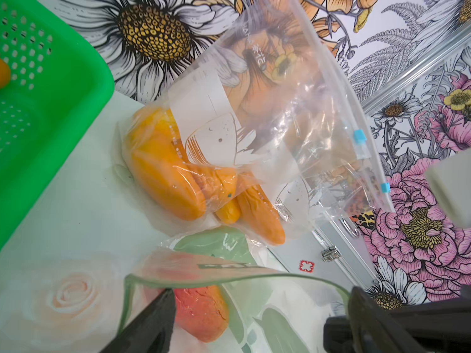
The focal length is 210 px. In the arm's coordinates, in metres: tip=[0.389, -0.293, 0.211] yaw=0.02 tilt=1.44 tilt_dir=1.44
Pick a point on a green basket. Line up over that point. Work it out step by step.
Green basket: pixel (32, 119)
Spot straight below the gripper: below the image
Gap right in the image ≈ -0.183 m
Gap up in the image ≈ 0.194 m
Image right, in the arm's axes = (cos(yaw), sin(yaw)) = (cos(0.02), sin(0.02)) = (1.000, 0.020)
Image up, in the arm's axes = (-sin(yaw), cos(yaw)) = (-0.020, 1.000)
Move = gap right * image right + gap up * image up = -0.183 * (1.000, 0.020) + 0.194 * (-0.020, 1.000) = (-0.187, 0.190) m
Target = tip + move = (0.389, -0.293) + (-0.187, 0.190) = (0.202, -0.103) m
Length of the move = sqrt((-0.187)^2 + 0.190^2) = 0.267 m
Lined up to begin with (within 0.02 m)? 0.267 >= 0.02, so no
